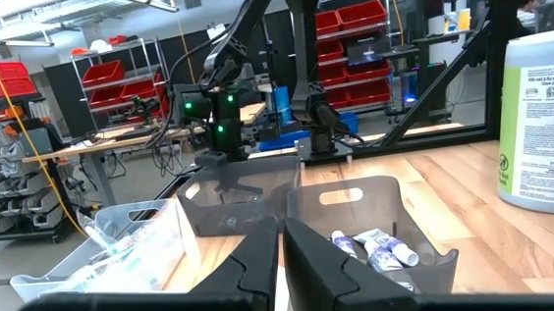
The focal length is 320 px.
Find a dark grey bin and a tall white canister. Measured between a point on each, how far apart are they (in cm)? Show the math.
Dark grey bin: pixel (354, 216), depth: about 43.6 cm
Tall white canister: pixel (530, 134), depth: about 38.4 cm
Offset across the image: about 22.6 cm
Depth offset = 43.6 - 38.4 = 5.2 cm
Total distance = sqrt(offset across the image^2 + depth offset^2) = sqrt(22.6^2 + 5.2^2) = 23.2 cm
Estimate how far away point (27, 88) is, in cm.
257.6
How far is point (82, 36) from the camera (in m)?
4.821
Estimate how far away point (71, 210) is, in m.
2.840
